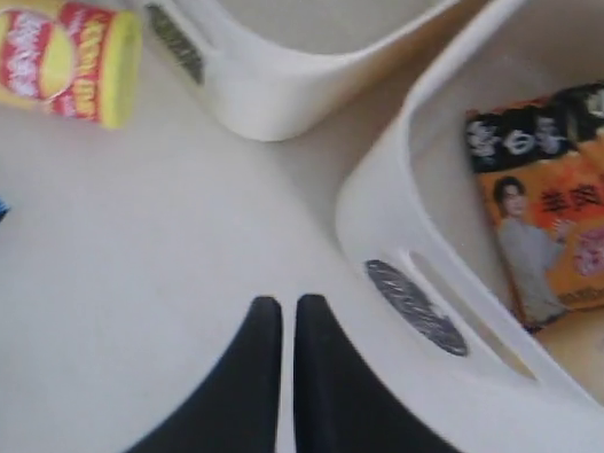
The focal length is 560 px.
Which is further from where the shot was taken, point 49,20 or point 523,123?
point 523,123

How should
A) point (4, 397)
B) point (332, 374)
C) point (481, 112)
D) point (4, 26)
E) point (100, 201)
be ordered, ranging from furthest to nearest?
1. point (481, 112)
2. point (100, 201)
3. point (4, 397)
4. point (4, 26)
5. point (332, 374)

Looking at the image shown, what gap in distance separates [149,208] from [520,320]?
24.6 cm

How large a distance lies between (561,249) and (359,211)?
13.0cm

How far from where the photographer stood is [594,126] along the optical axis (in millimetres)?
332

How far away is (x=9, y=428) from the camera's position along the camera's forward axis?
307mm

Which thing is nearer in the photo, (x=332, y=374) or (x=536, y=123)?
(x=332, y=374)

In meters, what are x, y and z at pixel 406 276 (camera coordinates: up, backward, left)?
(-0.025, -0.290, -0.053)

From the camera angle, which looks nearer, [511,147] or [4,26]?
[4,26]

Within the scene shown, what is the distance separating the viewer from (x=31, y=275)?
1.061ft

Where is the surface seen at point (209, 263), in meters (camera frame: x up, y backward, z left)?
(-0.022, -0.346, 0.057)

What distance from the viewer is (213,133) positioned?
36.5 centimetres

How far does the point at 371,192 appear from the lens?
27.2 centimetres

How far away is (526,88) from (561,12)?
2.43 inches

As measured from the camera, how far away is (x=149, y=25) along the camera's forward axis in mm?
323

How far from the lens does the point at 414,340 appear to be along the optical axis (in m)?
0.365

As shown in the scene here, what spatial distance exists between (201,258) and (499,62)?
0.264m

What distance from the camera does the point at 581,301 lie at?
332 millimetres

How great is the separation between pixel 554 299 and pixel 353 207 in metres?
0.137

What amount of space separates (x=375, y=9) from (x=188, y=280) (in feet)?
0.782

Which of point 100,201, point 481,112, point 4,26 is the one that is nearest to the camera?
point 4,26

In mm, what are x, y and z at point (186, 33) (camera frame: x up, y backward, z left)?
(94, -271, 57)

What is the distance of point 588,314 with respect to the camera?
0.330m
